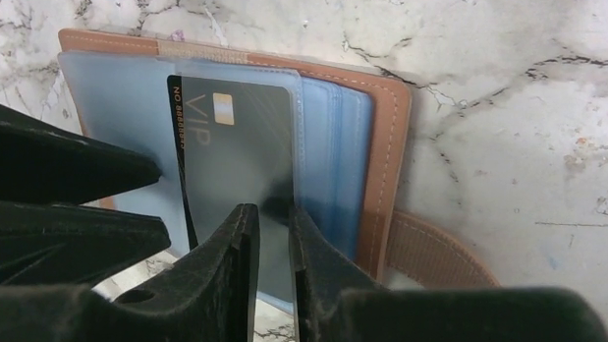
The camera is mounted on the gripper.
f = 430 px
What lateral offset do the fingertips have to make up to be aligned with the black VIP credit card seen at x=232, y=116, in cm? left: 1.5
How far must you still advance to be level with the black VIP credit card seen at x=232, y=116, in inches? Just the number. 1.2
